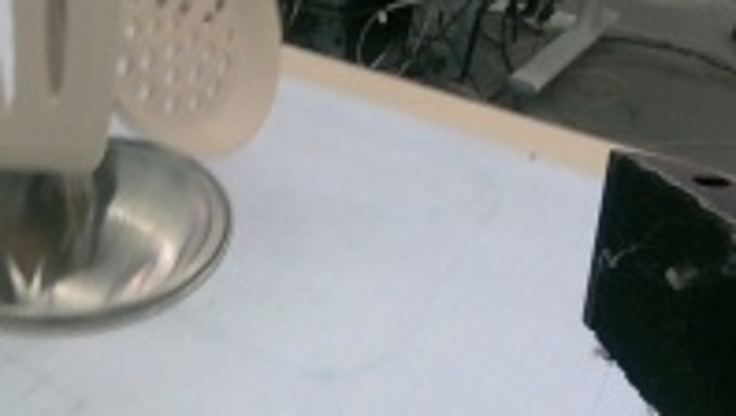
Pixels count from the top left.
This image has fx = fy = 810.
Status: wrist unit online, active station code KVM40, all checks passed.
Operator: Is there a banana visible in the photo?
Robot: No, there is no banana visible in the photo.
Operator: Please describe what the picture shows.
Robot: The picture shows a shiny metal bowl beneath beige slotted and perforated pieces on a white tabletop, with a dark block-like object at the right and cables on the floor in the background.
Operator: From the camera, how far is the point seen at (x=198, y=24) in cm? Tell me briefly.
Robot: 30.0 cm or so.
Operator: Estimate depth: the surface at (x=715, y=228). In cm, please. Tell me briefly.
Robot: That's 8.8 cm.
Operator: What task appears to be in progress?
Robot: Handling objects at a metal bowl
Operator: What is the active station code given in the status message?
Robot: The active station code is KVM40.
